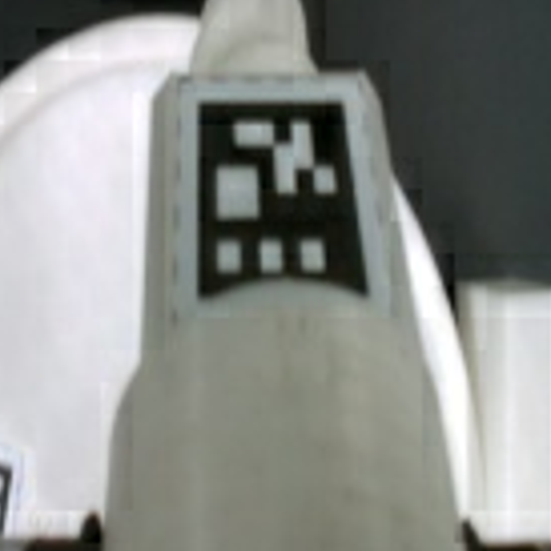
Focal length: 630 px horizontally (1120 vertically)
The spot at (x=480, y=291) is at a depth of 21 cm.
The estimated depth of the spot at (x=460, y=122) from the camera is 22 cm.
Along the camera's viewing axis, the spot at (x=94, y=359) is 19 cm out.
